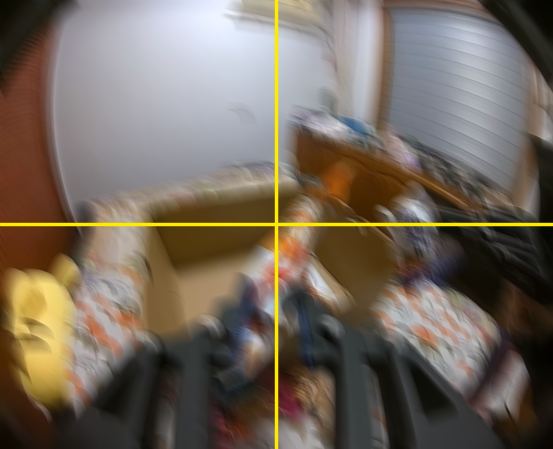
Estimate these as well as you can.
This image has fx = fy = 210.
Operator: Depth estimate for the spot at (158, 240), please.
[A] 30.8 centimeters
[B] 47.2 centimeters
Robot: [A] 30.8 centimeters
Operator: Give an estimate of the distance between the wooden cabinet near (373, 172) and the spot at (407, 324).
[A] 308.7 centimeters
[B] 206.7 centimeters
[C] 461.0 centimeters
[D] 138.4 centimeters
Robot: [D] 138.4 centimeters
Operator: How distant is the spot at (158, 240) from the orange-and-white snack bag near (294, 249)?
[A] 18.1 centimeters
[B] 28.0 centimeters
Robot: [B] 28.0 centimeters
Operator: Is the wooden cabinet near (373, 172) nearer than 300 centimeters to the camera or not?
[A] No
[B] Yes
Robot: [B] Yes
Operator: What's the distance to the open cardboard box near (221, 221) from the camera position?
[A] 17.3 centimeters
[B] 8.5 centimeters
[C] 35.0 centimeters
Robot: [C] 35.0 centimeters
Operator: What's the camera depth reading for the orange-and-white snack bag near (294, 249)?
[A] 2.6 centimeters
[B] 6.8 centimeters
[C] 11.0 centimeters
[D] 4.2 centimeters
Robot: [C] 11.0 centimeters
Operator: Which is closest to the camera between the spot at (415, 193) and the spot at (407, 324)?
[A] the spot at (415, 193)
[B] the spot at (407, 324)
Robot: [A] the spot at (415, 193)
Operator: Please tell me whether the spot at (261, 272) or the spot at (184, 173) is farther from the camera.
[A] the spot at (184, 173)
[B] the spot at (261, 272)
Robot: [A] the spot at (184, 173)
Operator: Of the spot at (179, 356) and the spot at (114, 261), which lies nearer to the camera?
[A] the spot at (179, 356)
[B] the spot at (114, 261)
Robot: [A] the spot at (179, 356)
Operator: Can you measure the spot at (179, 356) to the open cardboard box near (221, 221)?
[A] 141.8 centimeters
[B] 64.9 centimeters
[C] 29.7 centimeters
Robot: [C] 29.7 centimeters
